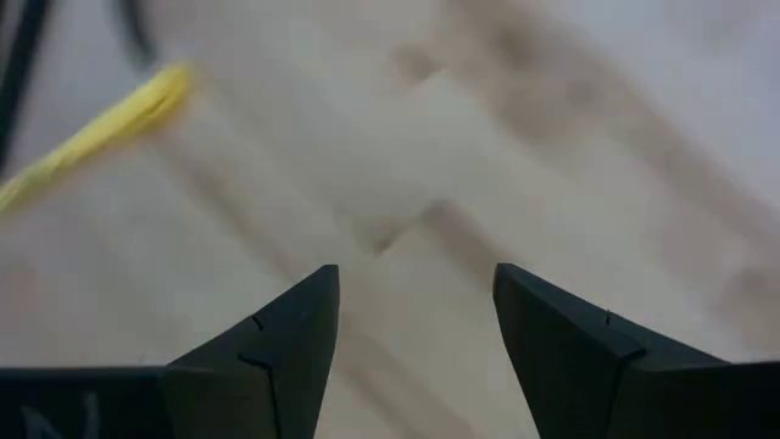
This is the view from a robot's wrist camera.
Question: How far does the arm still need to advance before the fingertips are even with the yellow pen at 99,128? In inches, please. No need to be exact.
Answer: 4 in.

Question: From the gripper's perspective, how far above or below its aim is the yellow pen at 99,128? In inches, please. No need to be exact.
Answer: Up by 1 in.

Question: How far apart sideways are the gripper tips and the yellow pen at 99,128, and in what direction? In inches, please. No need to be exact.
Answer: Left by 6 in.

